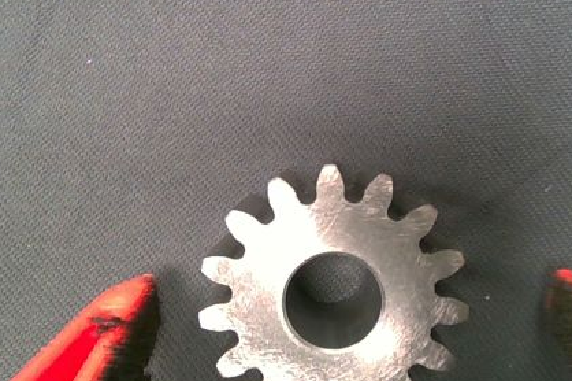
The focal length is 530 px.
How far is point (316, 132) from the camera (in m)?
0.106
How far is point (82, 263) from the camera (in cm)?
10.8
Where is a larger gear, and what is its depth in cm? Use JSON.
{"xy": [325, 377], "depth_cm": 8.2}
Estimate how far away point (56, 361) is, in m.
0.071
